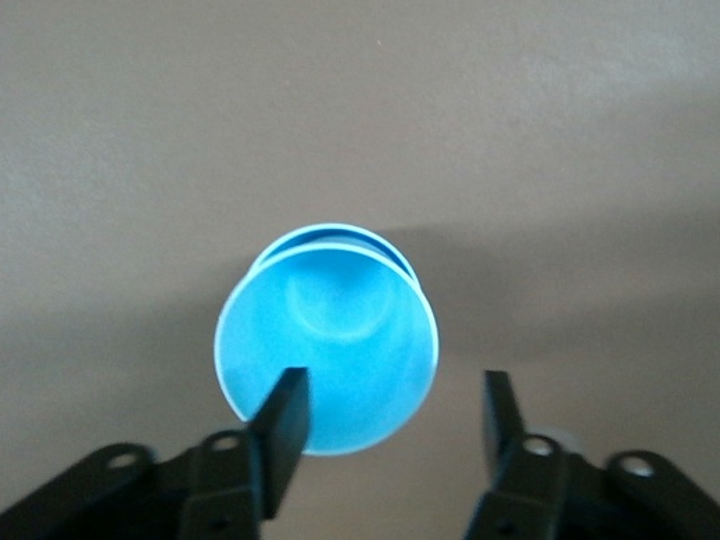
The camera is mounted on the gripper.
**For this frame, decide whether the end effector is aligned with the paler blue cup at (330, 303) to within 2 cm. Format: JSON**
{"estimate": false}

